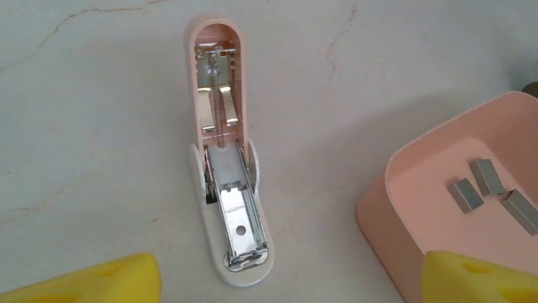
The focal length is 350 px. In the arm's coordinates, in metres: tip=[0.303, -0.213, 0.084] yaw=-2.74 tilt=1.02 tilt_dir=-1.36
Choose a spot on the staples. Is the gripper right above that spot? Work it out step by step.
Staples: pixel (486, 178)
Spot straight below the gripper: (245, 300)
Error right in the picture ≈ 0.141 m
Error up in the picture ≈ 0.069 m
Picture right, in the arm's axes = (cos(yaw), sin(yaw)) = (cos(-2.74), sin(-2.74)) = (-0.920, -0.391)
Picture up, in the arm's axes = (-sin(yaw), cos(yaw)) = (0.391, -0.920)
Move = error right × picture right + error up × picture up = 0.141 × (-0.920, -0.391) + 0.069 × (0.391, -0.920) = (-0.103, -0.119) m
New position = tip + move = (0.303, -0.213) + (-0.103, -0.119) = (0.200, -0.332) m
Length of the move = √((-0.103)² + (-0.119)²) = 0.157 m
Lined up (within 0.02 m)? 0.157 ≥ 0.02, so no
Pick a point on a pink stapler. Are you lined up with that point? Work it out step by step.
Pink stapler: pixel (226, 194)
Spot straight below the gripper: (245, 300)
Error right in the picture ≈ -0.014 m
Error up in the picture ≈ 0.041 m
Picture right, in the arm's axes = (cos(yaw), sin(yaw)) = (cos(-2.74), sin(-2.74)) = (-0.920, -0.391)
Picture up, in the arm's axes = (-sin(yaw), cos(yaw)) = (0.391, -0.920)
Move = error right × picture right + error up × picture up = -0.014 × (-0.920, -0.391) + 0.041 × (0.391, -0.920) = (0.029, -0.032) m
New position = tip + move = (0.303, -0.213) + (0.029, -0.032) = (0.332, -0.245) m
Length of the move = √(0.029² + (-0.032)²) = 0.043 m
Lined up (within 0.02 m)? 0.043 ≥ 0.02, so no
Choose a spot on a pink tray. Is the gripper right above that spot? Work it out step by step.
Pink tray: pixel (383, 203)
Spot straight below the gripper: (245, 300)
Error right in the picture ≈ 0.050 m
Error up in the picture ≈ 0.035 m
Picture right, in the arm's axes = (cos(yaw), sin(yaw)) = (cos(-2.74), sin(-2.74)) = (-0.920, -0.391)
Picture up, in the arm's axes = (-sin(yaw), cos(yaw)) = (0.391, -0.920)
Move = error right × picture right + error up × picture up = 0.050 × (-0.920, -0.391) + 0.035 × (0.391, -0.920) = (-0.032, -0.052) m
New position = tip + move = (0.303, -0.213) + (-0.032, -0.052) = (0.271, -0.265) m
Length of the move = √((-0.032)² + (-0.052)²) = 0.061 m
Lined up (within 0.02 m)? 0.061 ≥ 0.02, so no
